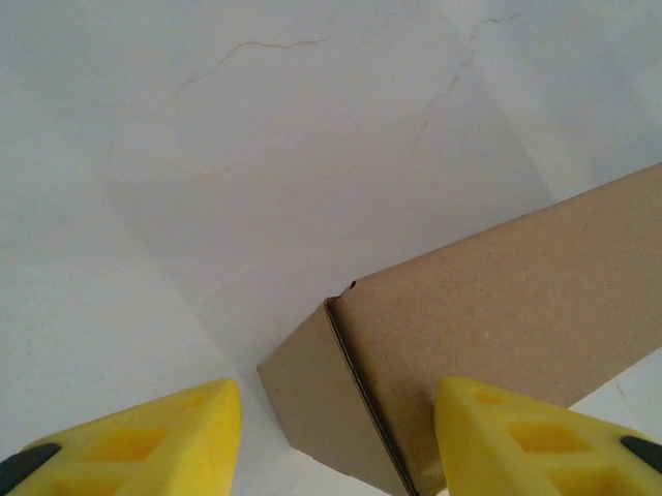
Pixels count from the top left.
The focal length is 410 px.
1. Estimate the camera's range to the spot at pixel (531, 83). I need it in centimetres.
39cm.
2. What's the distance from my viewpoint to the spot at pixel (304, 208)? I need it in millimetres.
278mm.
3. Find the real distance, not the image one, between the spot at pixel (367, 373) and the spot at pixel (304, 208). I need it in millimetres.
189mm.
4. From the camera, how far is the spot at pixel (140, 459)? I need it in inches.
3in.
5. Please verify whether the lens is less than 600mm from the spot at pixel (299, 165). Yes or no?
Yes.
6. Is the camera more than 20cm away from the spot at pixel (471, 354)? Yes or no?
No.
